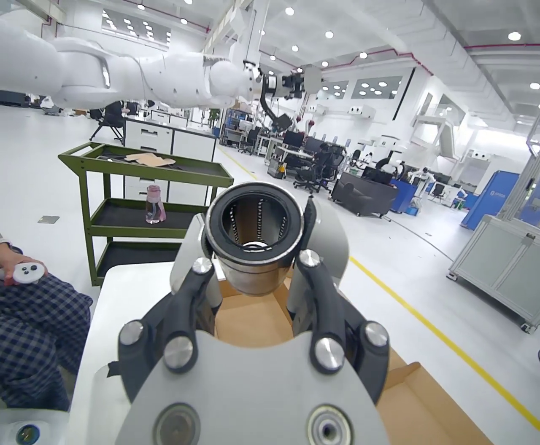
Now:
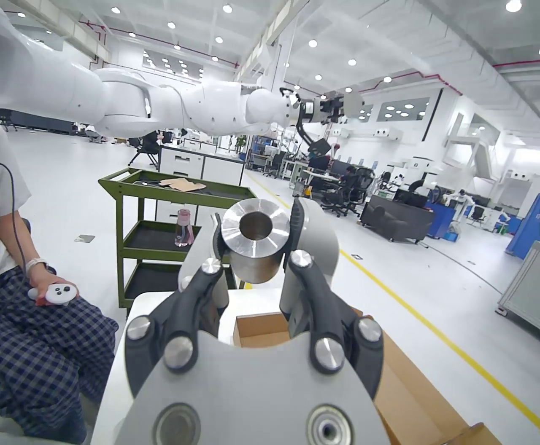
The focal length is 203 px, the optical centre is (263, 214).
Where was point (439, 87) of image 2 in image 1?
[412, 66]
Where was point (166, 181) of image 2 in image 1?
[133, 156]
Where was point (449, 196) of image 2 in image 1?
[414, 174]
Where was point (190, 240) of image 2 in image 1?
[162, 217]
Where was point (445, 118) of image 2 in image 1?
[415, 98]
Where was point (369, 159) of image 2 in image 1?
[343, 136]
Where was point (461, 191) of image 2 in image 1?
[424, 169]
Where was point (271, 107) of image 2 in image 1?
[234, 80]
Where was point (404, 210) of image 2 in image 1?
[371, 186]
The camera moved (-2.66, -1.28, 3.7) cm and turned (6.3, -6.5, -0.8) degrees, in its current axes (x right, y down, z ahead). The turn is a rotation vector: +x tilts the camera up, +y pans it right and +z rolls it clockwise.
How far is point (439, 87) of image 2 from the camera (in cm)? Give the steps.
Match in image 1: (412, 66)
Lens distortion: too large to triangulate
Depth ≈ 422.0 cm
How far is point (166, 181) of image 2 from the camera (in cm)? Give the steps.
Match in image 1: (133, 156)
Lens distortion: small
Corrected for the turn = (133, 156) rotated by (-6.3, 6.5, 0.8) degrees = (167, 181)
Disparity in x = 167 − 166 = 1 px, too small to triangulate
Depth ≈ 109.9 cm
